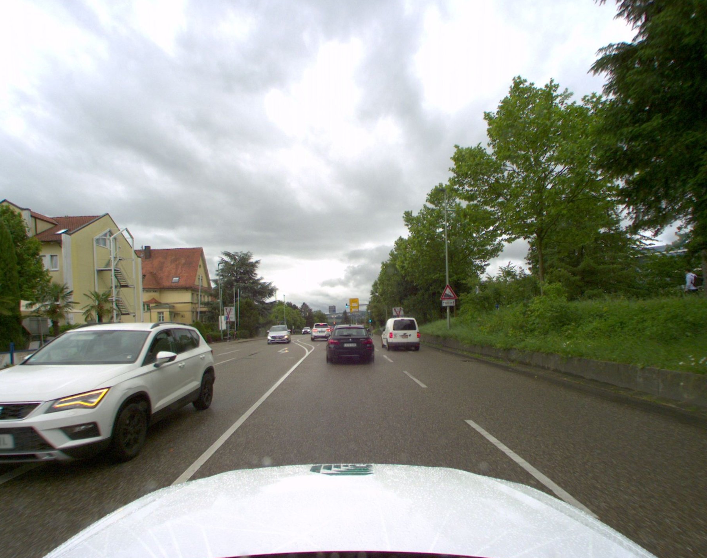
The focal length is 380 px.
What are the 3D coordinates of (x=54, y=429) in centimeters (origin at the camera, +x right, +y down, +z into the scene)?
(-300, 148, 354)

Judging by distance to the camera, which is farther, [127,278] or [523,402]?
[127,278]

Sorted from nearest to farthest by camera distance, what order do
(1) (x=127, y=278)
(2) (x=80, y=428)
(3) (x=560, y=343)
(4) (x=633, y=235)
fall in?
1. (2) (x=80, y=428)
2. (4) (x=633, y=235)
3. (3) (x=560, y=343)
4. (1) (x=127, y=278)

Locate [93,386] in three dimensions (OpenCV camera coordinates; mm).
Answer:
(-2824, 1144, 3889)

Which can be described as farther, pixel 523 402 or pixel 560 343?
pixel 560 343

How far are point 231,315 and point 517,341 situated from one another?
120 ft

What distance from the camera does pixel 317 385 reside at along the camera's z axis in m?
9.10

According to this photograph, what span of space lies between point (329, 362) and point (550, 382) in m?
7.12

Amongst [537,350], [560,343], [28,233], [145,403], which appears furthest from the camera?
[28,233]

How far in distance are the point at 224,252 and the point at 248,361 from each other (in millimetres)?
55034

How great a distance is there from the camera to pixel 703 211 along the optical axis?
643 cm

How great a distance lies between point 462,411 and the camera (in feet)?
20.4

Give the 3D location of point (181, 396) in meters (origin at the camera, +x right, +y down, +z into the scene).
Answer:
(-2.62, 1.75, 5.49)

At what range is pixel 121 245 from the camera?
44955 mm

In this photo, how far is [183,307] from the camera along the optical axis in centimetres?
6486

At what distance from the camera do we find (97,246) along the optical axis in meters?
40.1

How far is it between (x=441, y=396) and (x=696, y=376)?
13.3 feet

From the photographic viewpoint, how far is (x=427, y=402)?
275 inches

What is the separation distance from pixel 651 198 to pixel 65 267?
42267mm

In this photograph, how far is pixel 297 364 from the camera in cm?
1375

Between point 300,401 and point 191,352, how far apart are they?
225 cm

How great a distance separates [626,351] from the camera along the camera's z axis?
26.3ft

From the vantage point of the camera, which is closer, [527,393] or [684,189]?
[684,189]
